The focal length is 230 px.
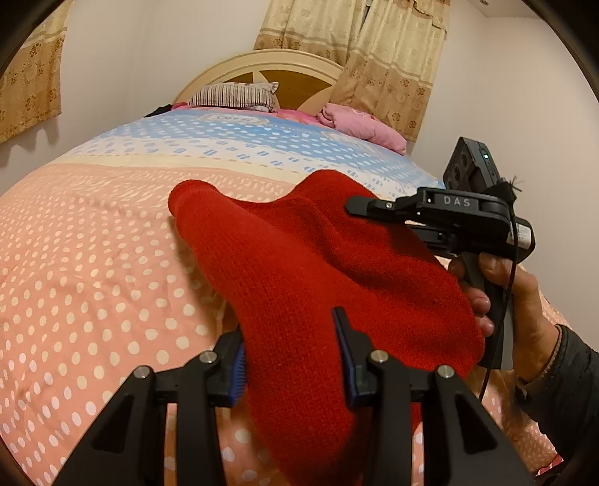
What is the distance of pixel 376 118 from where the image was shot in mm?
1480

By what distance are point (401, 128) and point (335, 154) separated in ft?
4.686

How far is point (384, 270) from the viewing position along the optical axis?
0.162 m

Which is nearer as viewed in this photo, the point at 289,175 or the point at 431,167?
the point at 289,175

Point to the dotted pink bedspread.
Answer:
(94, 280)

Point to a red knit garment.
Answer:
(300,269)

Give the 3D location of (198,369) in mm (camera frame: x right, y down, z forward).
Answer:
(-33, 40, 68)

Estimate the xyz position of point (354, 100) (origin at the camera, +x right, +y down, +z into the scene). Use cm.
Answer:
(48.9, -123.5, 146.3)

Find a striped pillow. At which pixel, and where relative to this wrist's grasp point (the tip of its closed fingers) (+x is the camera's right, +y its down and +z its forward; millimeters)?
[234, 95], offset (-392, -1114, 1106)

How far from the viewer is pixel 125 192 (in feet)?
0.885

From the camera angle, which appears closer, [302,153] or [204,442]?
[204,442]

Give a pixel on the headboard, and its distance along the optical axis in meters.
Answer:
(262, 62), 1.288 meters

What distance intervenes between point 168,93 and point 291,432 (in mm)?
2241

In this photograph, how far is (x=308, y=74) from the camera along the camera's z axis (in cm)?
136.1

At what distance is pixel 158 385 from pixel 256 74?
6.426 ft

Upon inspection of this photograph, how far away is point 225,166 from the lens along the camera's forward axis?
398 mm

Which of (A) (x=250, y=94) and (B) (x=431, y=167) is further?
(B) (x=431, y=167)

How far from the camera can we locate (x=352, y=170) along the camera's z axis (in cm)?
56.0

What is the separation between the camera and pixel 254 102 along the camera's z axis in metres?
1.281

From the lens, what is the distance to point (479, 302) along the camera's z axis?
0.450 feet

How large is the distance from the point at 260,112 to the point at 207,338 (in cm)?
144.5
